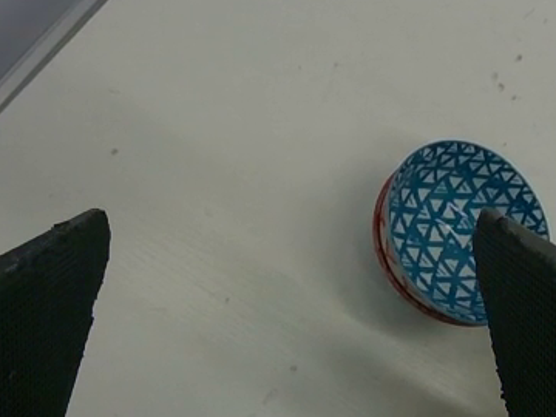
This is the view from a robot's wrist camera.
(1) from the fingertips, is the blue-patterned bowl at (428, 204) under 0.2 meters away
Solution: Nope.
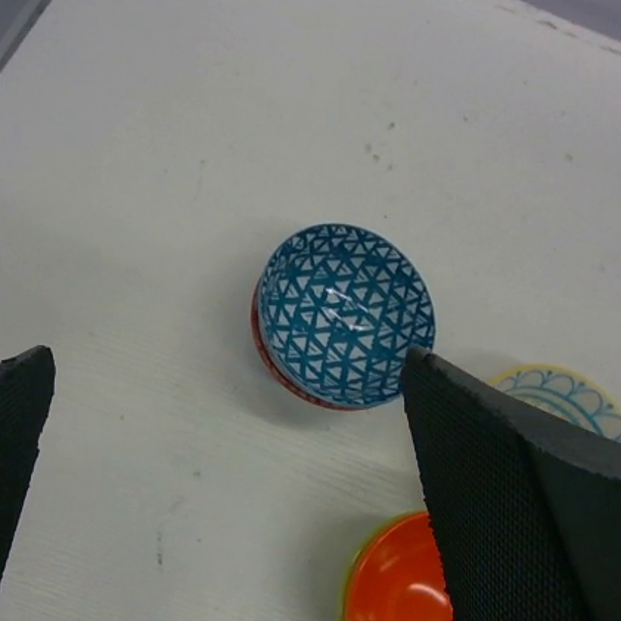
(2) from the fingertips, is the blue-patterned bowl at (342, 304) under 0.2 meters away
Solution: Nope.
